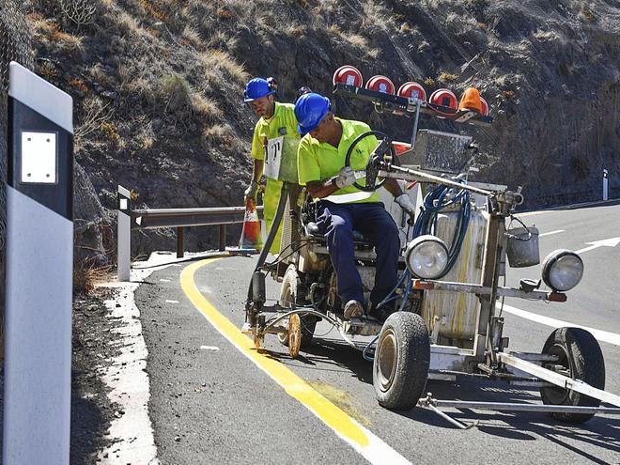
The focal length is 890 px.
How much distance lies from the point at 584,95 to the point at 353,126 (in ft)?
116

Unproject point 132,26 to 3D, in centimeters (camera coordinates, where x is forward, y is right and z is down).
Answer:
(2754, -541, -629)

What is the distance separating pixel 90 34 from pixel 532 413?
76.3 feet

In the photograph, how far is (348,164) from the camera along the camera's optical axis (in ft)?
22.3

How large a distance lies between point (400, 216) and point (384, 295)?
4.57 feet

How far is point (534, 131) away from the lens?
3722 centimetres

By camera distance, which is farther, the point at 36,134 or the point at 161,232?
the point at 161,232

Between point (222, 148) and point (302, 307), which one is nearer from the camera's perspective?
point (302, 307)

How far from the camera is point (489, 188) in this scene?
552 centimetres

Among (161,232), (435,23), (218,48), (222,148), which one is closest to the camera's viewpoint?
(161,232)

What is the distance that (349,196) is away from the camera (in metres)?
6.67

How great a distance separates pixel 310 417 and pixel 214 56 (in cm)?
2551

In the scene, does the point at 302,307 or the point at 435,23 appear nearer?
the point at 302,307

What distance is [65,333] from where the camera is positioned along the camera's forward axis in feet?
8.42

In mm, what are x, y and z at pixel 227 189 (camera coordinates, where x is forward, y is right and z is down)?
(23835, -2182, -1149)

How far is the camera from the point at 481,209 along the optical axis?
5.68m

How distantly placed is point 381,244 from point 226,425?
6.88 ft

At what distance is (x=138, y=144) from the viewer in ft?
76.3

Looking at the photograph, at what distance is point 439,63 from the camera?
38.2 m

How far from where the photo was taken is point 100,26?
26841 mm

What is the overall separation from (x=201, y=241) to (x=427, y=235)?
15993 mm

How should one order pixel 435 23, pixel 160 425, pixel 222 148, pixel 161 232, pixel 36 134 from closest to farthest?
1. pixel 36 134
2. pixel 160 425
3. pixel 161 232
4. pixel 222 148
5. pixel 435 23

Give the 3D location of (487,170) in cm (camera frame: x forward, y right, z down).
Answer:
(3495, 699, -245)
